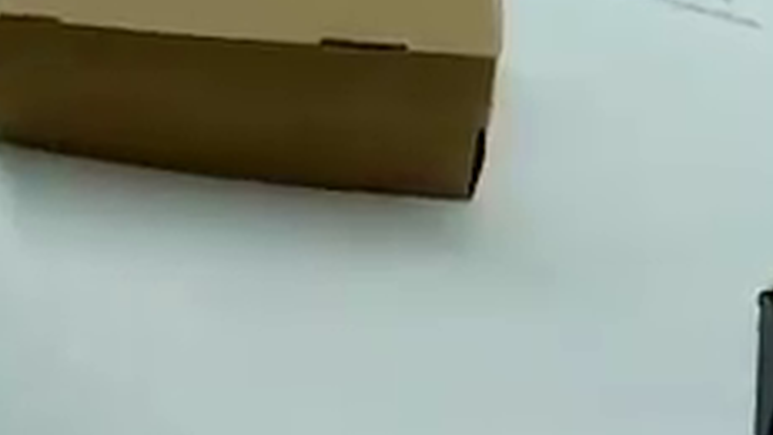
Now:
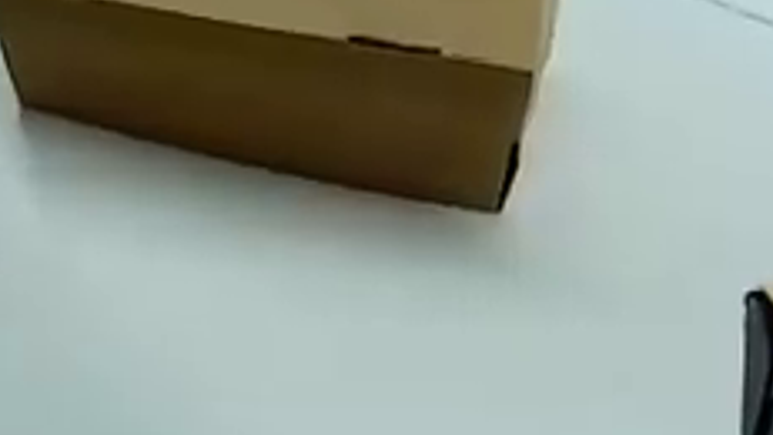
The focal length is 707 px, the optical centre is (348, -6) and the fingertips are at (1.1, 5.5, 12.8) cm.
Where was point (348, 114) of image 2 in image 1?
[318, 117]
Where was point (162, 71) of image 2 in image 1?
[136, 91]
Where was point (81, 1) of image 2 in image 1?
[54, 28]
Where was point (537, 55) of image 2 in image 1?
[494, 48]
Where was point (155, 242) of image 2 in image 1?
[141, 255]
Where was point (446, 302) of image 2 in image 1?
[424, 292]
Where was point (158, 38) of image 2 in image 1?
[129, 59]
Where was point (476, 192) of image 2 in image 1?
[447, 182]
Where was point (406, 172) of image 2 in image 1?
[377, 169]
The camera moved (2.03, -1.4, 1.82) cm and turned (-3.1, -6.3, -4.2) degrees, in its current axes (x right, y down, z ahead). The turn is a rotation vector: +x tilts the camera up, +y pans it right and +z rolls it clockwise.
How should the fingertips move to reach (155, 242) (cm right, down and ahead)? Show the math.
Same point in image 1: (141, 255)
Lens distortion: large, but it has little effect on this depth
Without the rotation = (141, 255) rotated by (3.1, 6.3, 4.2) degrees = (210, 194)
Disparity in x = 210 - 155 = 55 px
Pixels from centre = 210 - 348 = -138 px
Depth = (focal length * move right - pixels from centre * move ahead) / disparity = (707 * 2.03 - (-138) * 1.82) / 55 = (1435.21 - (-251.16)) / 55 = 1686.37 / 55 = 30.7 cm
Right of the camera ≈ -9.0 cm
Down from the camera ≈ 11.6 cm
Offset = (right, down, depth) - fingertips = (-9.0, 11.6, 30.7) - (1.1, 5.5, 12.8) = (-10.1, 6.1, 17.9) cm
Is that point where the fingertips would close? no
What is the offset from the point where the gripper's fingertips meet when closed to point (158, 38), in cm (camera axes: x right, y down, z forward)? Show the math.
Same point in image 1: (129, 59)
Lens distortion: small
Without the rotation = (129, 59) rotated by (3.1, 6.3, 4.2) degrees = (210, 6)
Disparity in x = 210 - 158 = 52 px
Pixels from centre = 210 - 348 = -138 px
Depth = (focal length * move right - pixels from centre * move ahead) / disparity = (707 * 2.03 - (-138) * 1.82) / 52 = (1435.21 - (-251.16)) / 52 = 1686.37 / 52 = 32.4 cm
Right of the camera ≈ -8.9 cm
Down from the camera ≈ 2.1 cm
Offset = (right, down, depth) - fingertips = (-8.9, 2.1, 32.4) - (1.1, 5.5, 12.8) = (-10.0, -3.4, 19.6) cm
Is that point where the fingertips would close? no
